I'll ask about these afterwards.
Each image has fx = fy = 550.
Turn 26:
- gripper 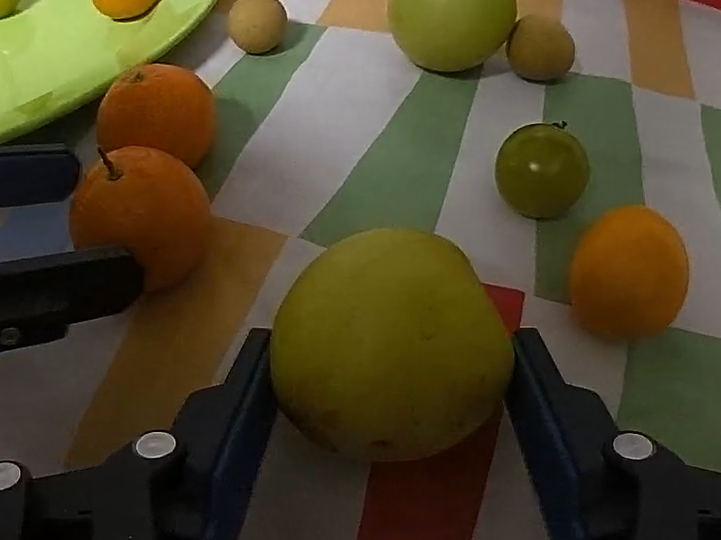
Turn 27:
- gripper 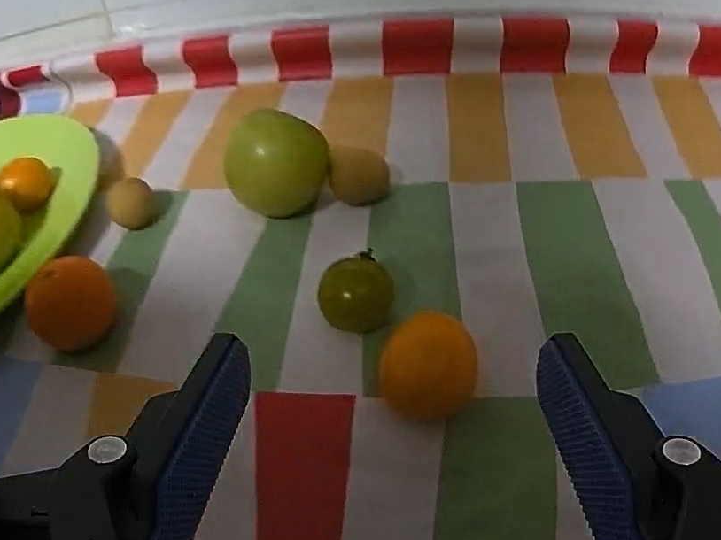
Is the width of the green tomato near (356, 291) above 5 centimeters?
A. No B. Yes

A

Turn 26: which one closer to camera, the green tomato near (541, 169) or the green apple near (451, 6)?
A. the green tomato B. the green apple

A

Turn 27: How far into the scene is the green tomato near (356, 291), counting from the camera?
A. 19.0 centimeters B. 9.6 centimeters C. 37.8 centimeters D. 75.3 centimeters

A

